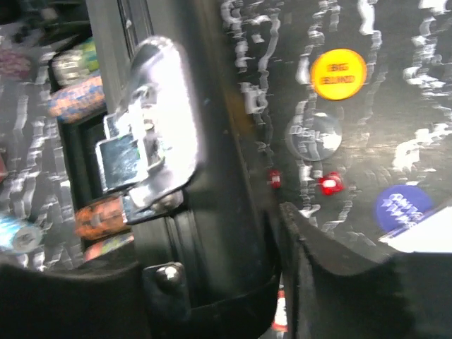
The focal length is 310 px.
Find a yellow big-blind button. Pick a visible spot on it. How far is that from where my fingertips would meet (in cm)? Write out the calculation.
Where the fingertips would meet: pixel (237, 209), depth ≈ 14.9 cm
Yellow big-blind button: pixel (339, 70), depth ≈ 29.3 cm
Ahead = object depth − fingertip depth = 29.3 − 14.9 = 14.4 cm
Right of the fingertips ≈ 9.0 cm
Down from the fingertips ≈ -11.6 cm
Straight-line distance = √(ahead² + right² + down²) = √(14.4² + 9.0² + (-11.6)²) = 20.6 cm
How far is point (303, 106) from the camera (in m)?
0.304
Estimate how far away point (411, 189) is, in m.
0.267
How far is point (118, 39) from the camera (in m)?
0.110
